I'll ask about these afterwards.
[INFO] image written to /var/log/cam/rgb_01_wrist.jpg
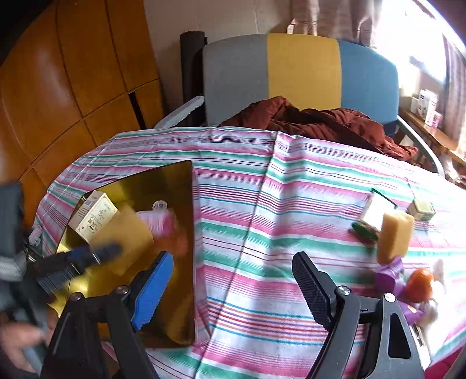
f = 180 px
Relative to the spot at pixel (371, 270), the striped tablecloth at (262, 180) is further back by 5.4 inches.
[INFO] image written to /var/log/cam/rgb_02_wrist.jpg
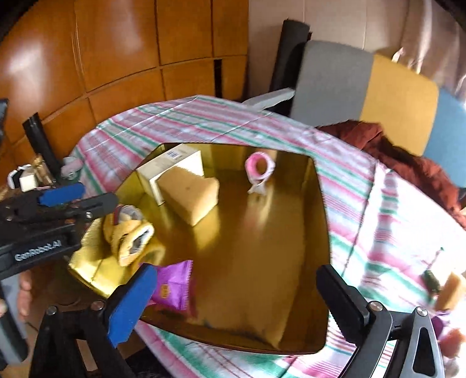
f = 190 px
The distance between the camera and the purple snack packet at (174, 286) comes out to 6.2 inches.
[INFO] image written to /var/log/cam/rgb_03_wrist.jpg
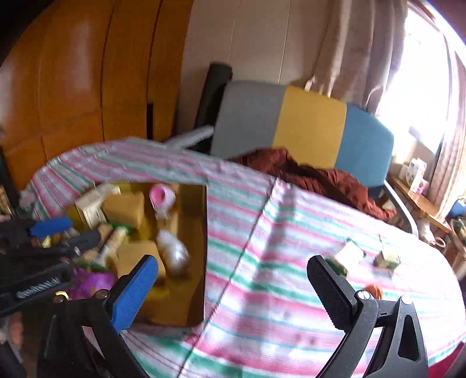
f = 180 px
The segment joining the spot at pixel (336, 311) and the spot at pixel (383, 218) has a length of 27.4 inches.
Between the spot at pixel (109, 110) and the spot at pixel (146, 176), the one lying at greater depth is the spot at pixel (109, 110).
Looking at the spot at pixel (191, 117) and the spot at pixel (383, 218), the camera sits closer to the spot at pixel (383, 218).
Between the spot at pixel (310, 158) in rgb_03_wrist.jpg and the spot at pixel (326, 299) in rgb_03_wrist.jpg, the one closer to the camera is the spot at pixel (326, 299) in rgb_03_wrist.jpg.
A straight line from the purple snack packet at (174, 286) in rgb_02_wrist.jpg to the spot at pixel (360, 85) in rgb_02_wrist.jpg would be 41.6 inches long.
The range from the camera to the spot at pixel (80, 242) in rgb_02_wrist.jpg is 3.4 inches.
